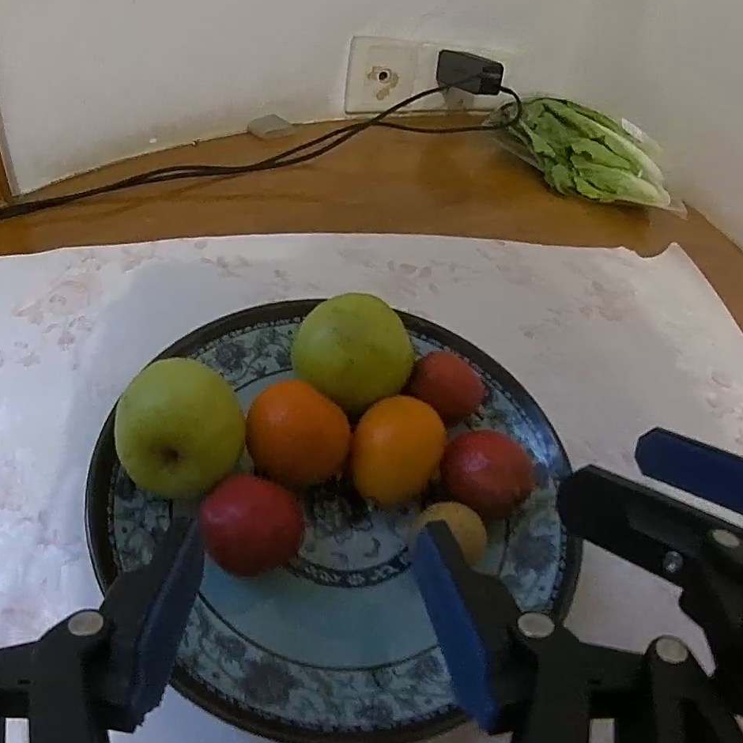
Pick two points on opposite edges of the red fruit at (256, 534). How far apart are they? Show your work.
True span ~ 3.0 cm
Opposite edges: (231, 475), (271, 568)
Apparent span = sqrt((271 - 231)**2 + (568 - 475)**2) = 101 px
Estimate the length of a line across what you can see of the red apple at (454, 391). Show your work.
True span ~ 2.8 cm
Opposite edges: (417, 361), (476, 409)
Apparent span = sqrt((476 - 417)**2 + (409 - 361)**2) = 76 px
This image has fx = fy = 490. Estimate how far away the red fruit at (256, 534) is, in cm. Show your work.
Distance = focal length * true span / apparent span = 490 * 3.0 / 101 = 14.6 cm
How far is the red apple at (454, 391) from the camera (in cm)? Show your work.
Distance = focal length * true span / apparent span = 490 * 2.8 / 76 = 18.1 cm
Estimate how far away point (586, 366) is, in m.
0.233
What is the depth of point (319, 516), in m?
0.166
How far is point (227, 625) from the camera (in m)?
0.138
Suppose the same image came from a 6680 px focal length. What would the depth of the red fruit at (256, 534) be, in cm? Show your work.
Distance = focal length * true span / apparent span = 6680 * 3.0 / 101 = 198.4 cm
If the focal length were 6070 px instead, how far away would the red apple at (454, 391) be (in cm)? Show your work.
Distance = focal length * true span / apparent span = 6070 * 2.8 / 76 = 223.6 cm
